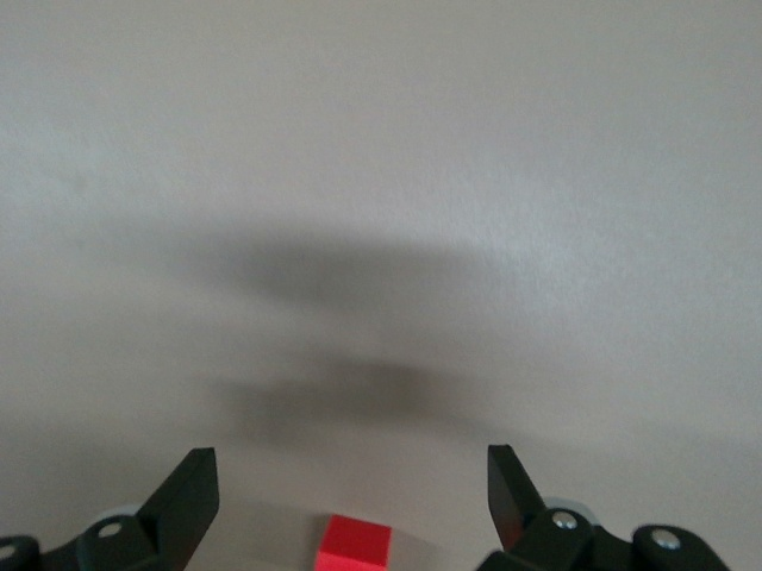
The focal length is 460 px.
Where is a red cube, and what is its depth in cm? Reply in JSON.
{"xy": [355, 546], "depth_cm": 24.2}
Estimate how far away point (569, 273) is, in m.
0.240
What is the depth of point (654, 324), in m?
0.238
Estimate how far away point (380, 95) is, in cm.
24.3
